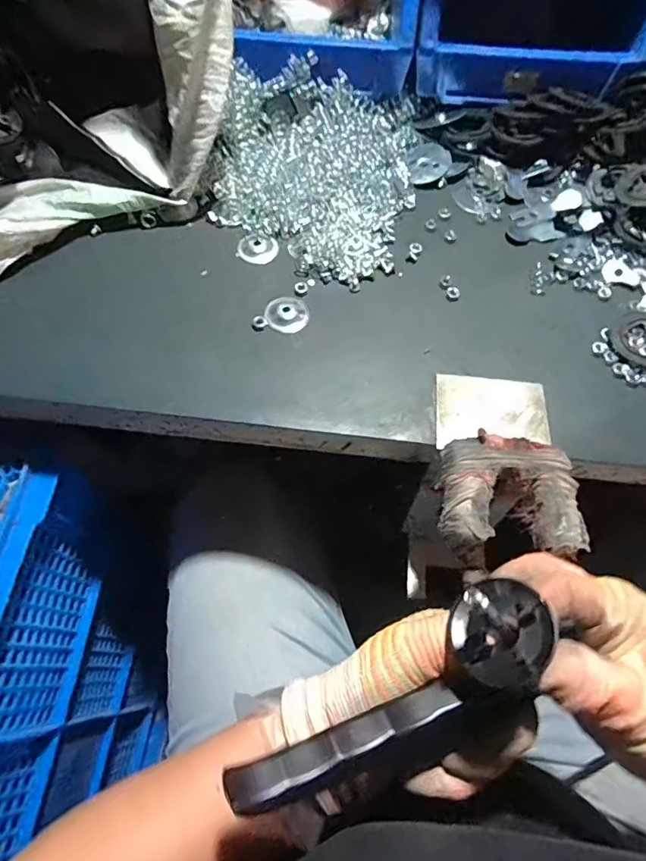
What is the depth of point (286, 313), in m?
0.376
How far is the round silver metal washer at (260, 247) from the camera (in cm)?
40.9
